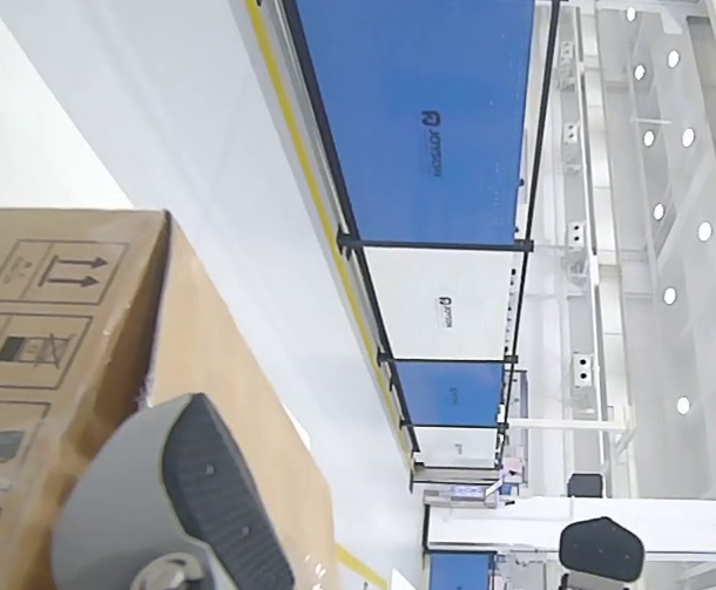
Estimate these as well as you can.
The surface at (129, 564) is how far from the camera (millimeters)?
83 millimeters from the camera.
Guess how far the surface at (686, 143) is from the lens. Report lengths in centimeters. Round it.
Depth: 626 centimeters.
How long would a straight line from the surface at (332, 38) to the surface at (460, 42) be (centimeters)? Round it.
I'd say 51 centimeters.
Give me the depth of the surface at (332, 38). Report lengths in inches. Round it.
Looks like 100 inches.
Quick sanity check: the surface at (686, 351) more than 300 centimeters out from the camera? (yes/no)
Yes.
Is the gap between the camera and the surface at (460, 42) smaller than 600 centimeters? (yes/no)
Yes.
